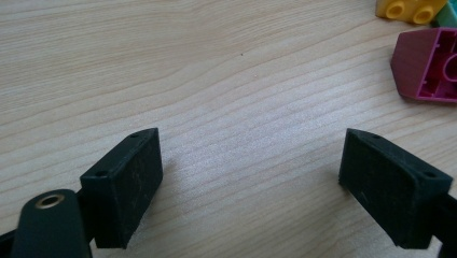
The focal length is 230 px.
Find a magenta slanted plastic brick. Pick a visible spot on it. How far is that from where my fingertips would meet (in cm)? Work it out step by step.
Where the fingertips would meet: at (248, 144), depth ~ 11.4 cm
Magenta slanted plastic brick: at (428, 66), depth ~ 10.7 cm
Ahead = object depth - fingertip depth = 10.7 - 11.4 = -0.7 cm
Right of the fingertips ~ 8.3 cm
Down from the fingertips ~ -3.7 cm
Straight-line distance = sqrt(ahead**2 + right**2 + down**2) = sqrt((-0.7)**2 + 8.3**2 + (-3.7)**2) = 9.1 cm
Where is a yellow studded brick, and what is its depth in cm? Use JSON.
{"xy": [410, 10], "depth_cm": 14.4}
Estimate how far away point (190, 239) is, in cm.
9.1
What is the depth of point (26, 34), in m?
0.146
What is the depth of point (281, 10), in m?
0.157
